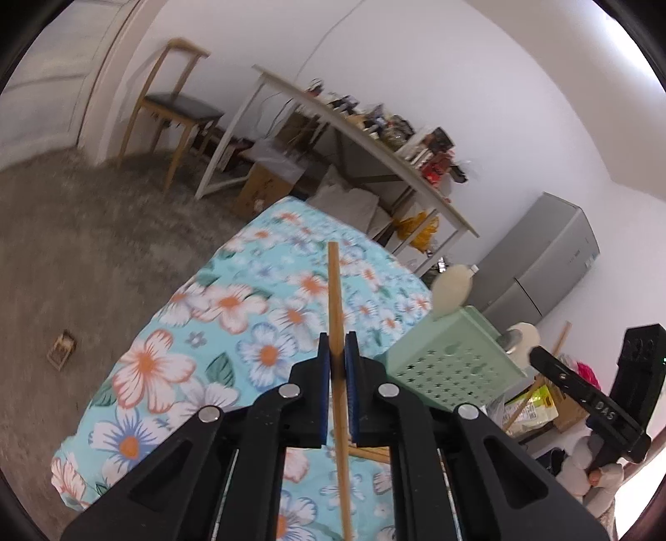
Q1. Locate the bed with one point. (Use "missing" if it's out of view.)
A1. missing

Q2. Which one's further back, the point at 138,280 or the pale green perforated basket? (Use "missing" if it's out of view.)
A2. the point at 138,280

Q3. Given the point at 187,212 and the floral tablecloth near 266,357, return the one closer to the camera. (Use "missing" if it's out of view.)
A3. the floral tablecloth near 266,357

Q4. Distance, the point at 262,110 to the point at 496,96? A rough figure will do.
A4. 2047 millimeters

